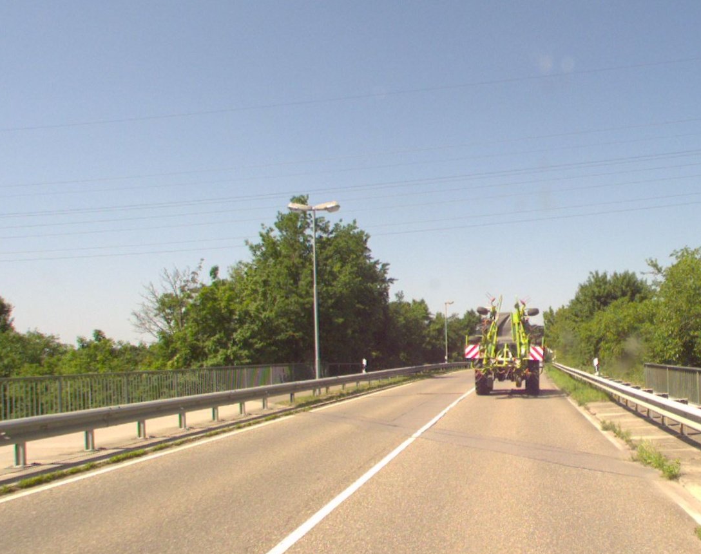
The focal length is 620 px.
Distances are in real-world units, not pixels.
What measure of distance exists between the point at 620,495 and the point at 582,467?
175 cm

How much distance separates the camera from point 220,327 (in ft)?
101

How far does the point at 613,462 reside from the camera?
7.55 metres

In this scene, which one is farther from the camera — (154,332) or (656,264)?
(154,332)

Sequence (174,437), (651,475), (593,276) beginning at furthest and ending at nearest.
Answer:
(593,276), (174,437), (651,475)

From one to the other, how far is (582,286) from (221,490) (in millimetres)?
36302

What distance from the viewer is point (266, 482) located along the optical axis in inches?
299

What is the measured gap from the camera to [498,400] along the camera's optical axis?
19180mm

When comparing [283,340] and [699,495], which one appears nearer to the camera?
[699,495]

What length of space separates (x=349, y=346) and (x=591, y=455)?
116 ft

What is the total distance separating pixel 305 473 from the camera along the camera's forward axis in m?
8.20

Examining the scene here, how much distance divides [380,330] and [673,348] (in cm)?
3567

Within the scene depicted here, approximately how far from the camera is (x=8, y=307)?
6352 cm

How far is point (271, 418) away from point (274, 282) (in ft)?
64.3

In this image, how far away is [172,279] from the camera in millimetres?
31435

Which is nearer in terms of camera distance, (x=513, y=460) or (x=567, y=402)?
(x=513, y=460)

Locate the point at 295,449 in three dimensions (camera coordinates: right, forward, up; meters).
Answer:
(-0.81, 10.21, -2.71)

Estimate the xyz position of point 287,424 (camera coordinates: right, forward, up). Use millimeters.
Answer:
(-1263, 13840, -3145)

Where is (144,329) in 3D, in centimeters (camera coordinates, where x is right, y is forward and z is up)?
(-1004, 3532, -284)

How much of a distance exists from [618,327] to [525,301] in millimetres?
14871

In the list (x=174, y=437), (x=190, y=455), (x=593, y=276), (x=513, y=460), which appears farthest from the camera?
(x=593, y=276)

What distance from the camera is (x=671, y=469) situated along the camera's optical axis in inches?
253

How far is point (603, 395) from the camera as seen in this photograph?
54.1 feet
